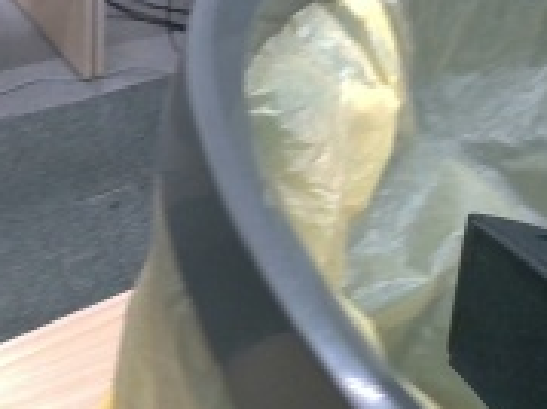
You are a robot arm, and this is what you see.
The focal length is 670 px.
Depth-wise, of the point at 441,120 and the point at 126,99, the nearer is the point at 441,120.
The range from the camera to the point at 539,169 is 24 centimeters.
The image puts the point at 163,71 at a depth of 182 centimeters.
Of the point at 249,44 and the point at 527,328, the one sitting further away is the point at 249,44.
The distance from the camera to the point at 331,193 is 16 centimeters.
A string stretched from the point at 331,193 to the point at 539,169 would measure 11 centimeters.
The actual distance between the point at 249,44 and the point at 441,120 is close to 11 centimeters.
